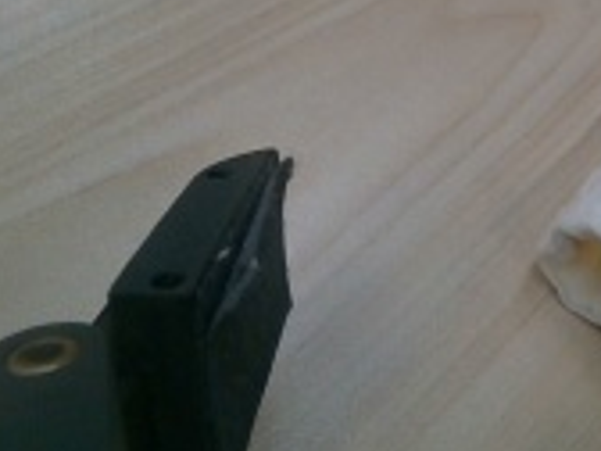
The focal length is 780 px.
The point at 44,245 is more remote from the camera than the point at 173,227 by 59 millimetres.
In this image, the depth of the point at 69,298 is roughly 140 millimetres.
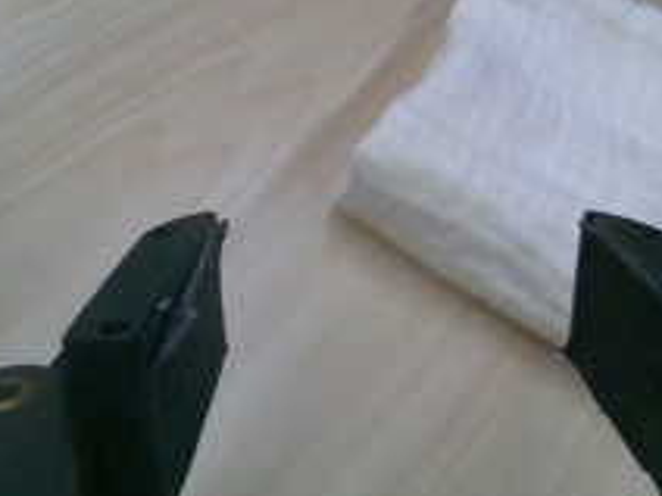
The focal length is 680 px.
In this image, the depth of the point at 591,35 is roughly 242 millimetres.
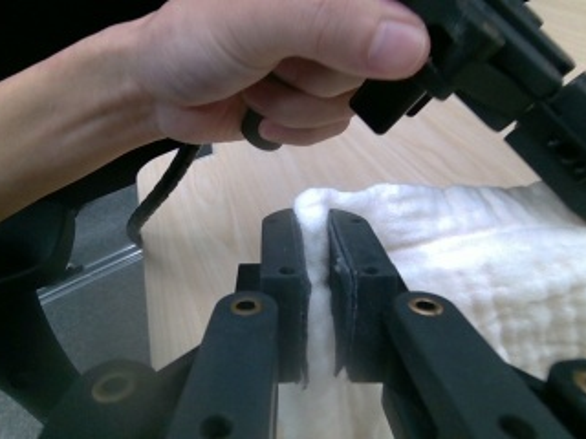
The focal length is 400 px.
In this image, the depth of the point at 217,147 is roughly 407 millimetres.
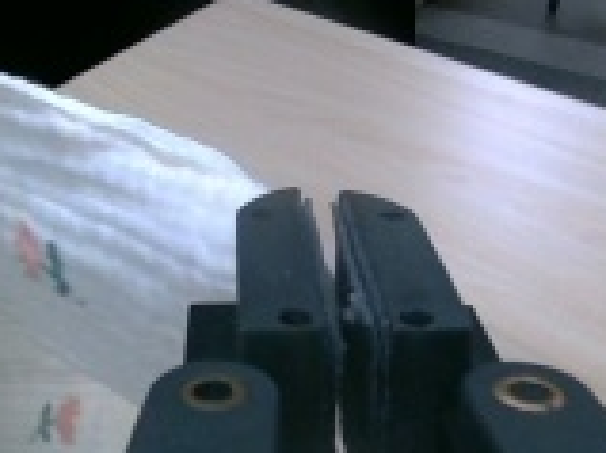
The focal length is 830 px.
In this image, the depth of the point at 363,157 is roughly 547 millimetres.
